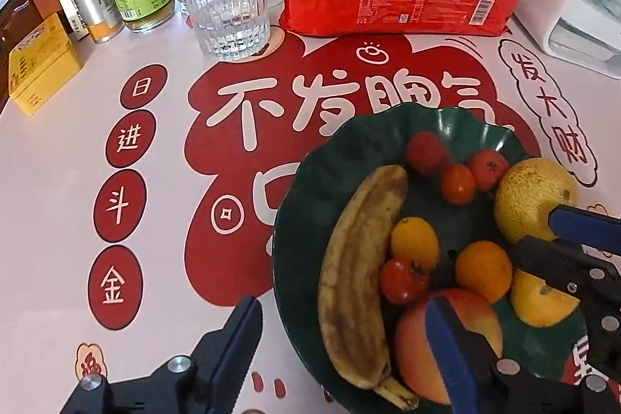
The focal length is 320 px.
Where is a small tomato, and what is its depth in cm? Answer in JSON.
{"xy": [402, 280], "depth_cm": 16.3}
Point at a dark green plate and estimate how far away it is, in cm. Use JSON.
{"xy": [321, 192], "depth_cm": 20.7}
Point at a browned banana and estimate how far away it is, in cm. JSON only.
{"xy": [357, 275], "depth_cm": 17.2}
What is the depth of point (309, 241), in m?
0.195
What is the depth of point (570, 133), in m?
0.283
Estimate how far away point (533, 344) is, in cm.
18.9
